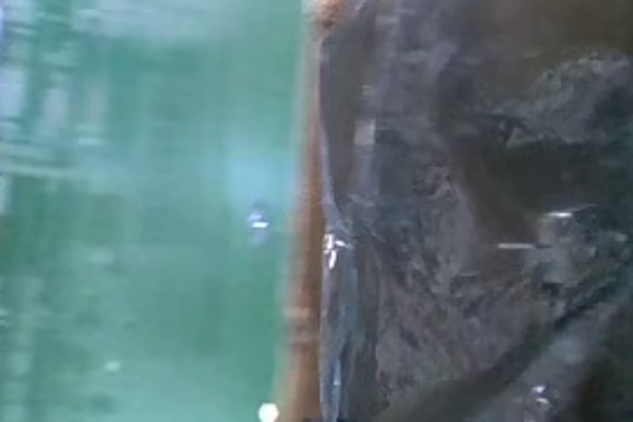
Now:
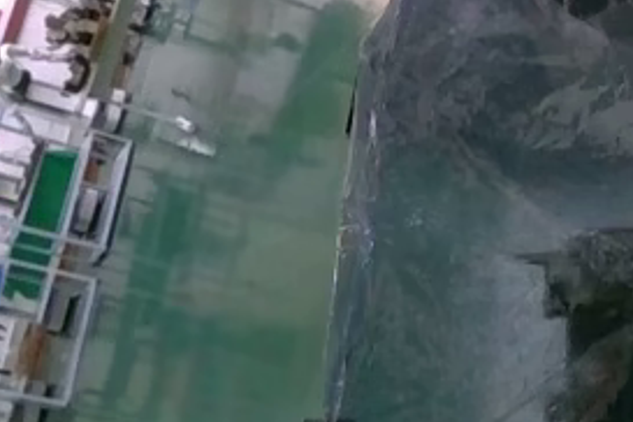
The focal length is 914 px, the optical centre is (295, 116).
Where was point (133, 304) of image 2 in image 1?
[42, 29]
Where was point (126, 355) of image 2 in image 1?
[39, 81]
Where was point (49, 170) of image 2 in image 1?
out of view
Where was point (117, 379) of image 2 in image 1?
[31, 101]
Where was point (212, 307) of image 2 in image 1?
[120, 17]
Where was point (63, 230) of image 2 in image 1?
out of view
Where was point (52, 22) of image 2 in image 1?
out of view
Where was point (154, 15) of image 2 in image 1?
out of view
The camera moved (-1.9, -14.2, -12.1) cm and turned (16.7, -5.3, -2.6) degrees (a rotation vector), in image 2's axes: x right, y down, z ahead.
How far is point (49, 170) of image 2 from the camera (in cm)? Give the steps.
In image 1: out of view, so can't triangulate
Estimated depth ≈ 627.2 cm
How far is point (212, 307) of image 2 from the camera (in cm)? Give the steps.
In image 1: (120, 17)
Lens distortion: small
With the camera's turn undone = (120, 17) rotated by (-16.7, 5.3, 2.6) degrees = (204, 279)
Shift in y = 279 - 307 = -28 px
Pixels from centre = 279 - 116 = 163 px
Depth = (focal length · move down - pixels from centre · move ahead) / shift = (914 · (-14.2) - 163 · (-12.1)) / (-28) = (-12978.8 - (-1972.3)) / (-28) = -11006.5 / (-28) = 393.1 cm
